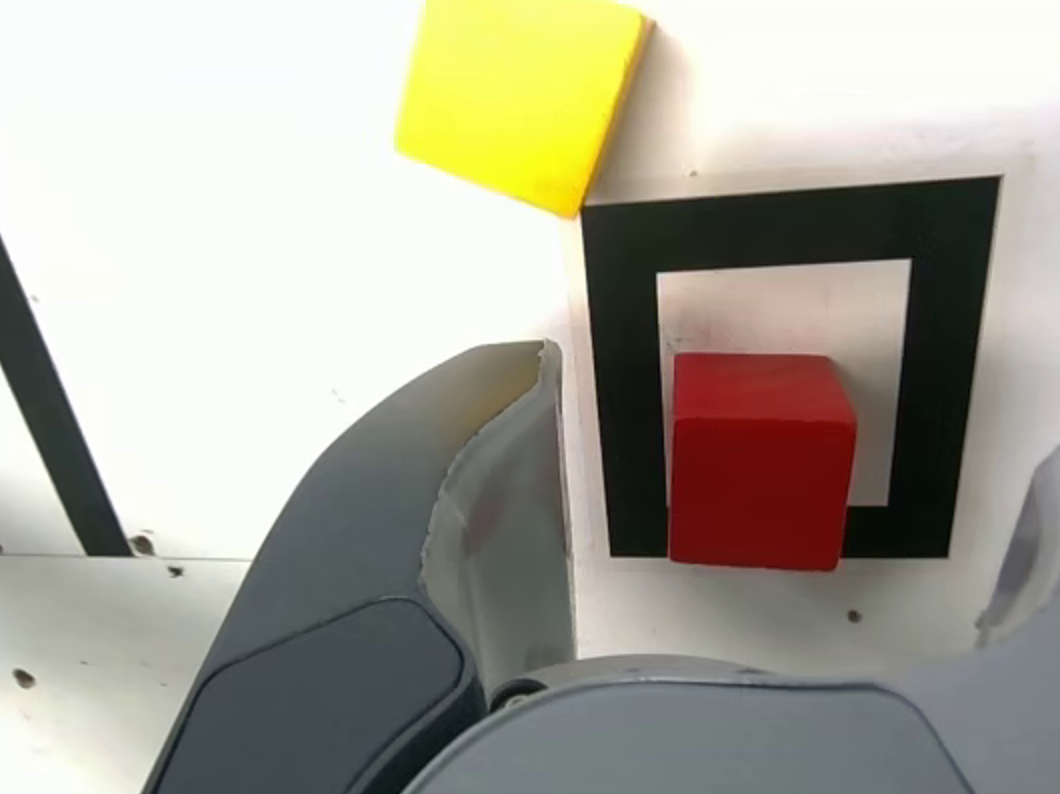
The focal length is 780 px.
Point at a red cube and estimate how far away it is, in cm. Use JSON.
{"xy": [765, 421], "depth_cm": 17.0}
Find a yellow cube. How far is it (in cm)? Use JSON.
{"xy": [525, 59], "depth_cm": 14.4}
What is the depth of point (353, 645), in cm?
7.1
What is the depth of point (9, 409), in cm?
25.4
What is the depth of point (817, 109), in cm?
17.6
